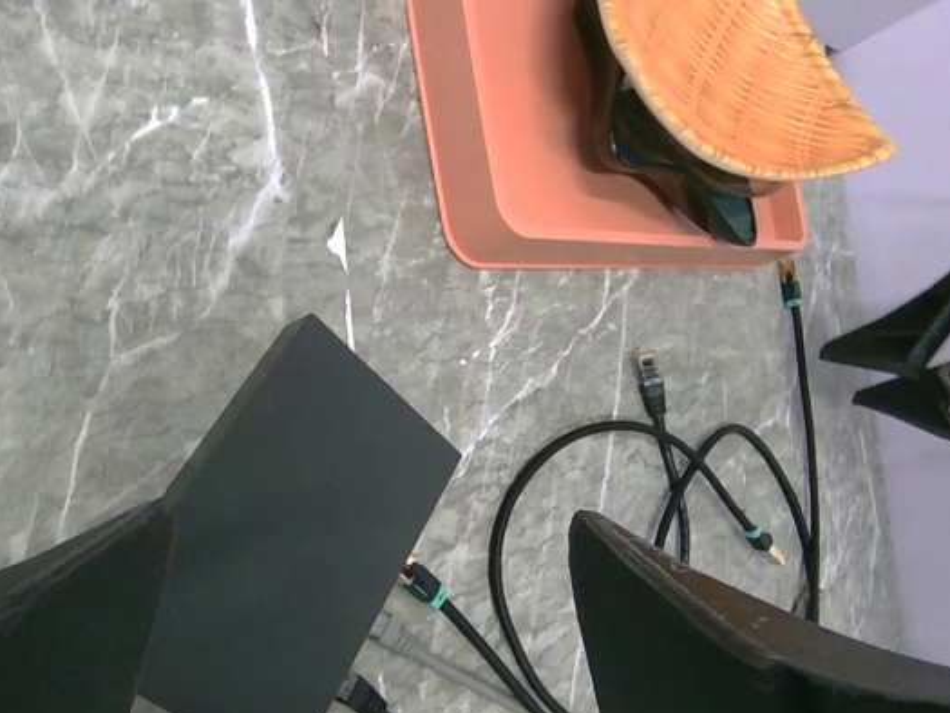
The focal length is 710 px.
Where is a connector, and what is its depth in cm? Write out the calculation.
Location: (654, 393)
Edges: (643, 351), (659, 416)
Size in pixels = sqrt((659 - 643)^2 + (416 - 351)^2) = 67 px
Real size ≈ 4.4 cm
Depth = focal length * real size / size in pixels = 710 * 4.4 / 67 = 46.6 cm
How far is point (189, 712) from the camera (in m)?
0.252
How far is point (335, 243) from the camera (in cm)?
33.7
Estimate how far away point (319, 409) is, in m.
0.293
